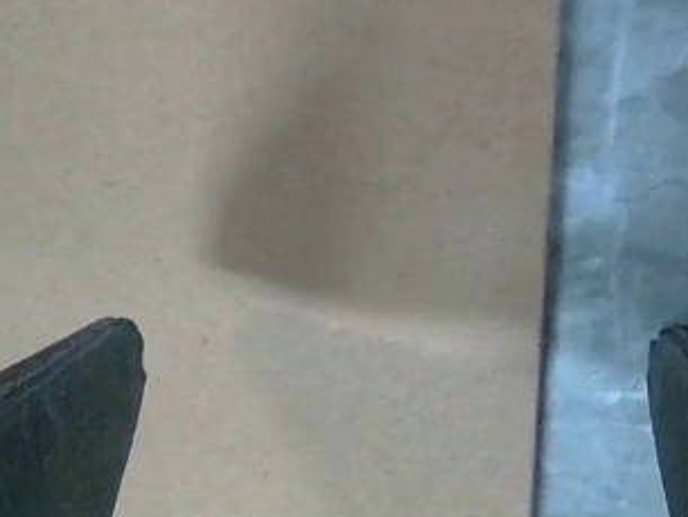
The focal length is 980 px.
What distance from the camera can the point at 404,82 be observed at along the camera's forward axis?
149mm

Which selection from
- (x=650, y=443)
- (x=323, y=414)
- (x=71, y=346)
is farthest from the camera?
(x=323, y=414)

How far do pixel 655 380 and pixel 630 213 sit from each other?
2.5cm

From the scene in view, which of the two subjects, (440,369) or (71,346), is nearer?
(71,346)

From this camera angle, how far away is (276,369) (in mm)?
178

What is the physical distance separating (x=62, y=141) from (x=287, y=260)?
45 mm

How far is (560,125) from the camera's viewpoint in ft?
0.47

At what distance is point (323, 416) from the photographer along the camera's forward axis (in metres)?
0.18

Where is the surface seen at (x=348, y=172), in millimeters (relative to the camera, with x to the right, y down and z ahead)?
(1, -14, 158)

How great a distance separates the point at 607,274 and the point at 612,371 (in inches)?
0.67

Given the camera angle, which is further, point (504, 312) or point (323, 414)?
point (323, 414)

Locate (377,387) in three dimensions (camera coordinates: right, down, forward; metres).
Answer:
(0.006, 0.022, 0.173)

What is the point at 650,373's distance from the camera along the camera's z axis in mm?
143

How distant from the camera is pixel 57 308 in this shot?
0.19m

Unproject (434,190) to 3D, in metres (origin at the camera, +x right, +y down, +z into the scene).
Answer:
(0.015, -0.011, 0.154)

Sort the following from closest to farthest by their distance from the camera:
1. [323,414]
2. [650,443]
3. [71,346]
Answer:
[71,346] → [650,443] → [323,414]

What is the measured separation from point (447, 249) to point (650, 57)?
4.4 centimetres

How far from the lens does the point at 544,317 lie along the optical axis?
15.6cm

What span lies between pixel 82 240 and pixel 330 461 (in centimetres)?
6.1

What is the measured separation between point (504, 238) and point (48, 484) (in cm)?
7.5

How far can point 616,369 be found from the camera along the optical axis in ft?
0.51

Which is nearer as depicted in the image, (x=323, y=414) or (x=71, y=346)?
(x=71, y=346)

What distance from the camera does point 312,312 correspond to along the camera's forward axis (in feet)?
0.56
